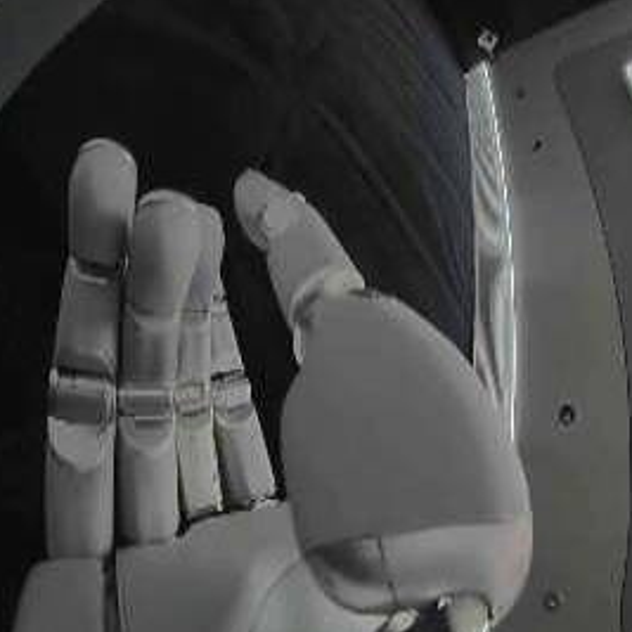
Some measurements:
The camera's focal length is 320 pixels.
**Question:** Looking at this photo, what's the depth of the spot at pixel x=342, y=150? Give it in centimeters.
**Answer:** The depth is 104.5 cm.

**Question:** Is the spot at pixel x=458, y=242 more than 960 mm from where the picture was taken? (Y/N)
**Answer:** Y

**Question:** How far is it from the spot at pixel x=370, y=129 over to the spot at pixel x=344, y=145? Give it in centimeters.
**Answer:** I'd say 23.4 cm.

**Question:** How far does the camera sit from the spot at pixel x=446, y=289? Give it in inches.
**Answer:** Somewhere near 62.6 in.

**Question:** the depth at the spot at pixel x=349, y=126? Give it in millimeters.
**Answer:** Close to 1096 mm.

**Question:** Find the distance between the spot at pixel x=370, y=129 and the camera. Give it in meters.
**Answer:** I'd estimate 1.209 m.

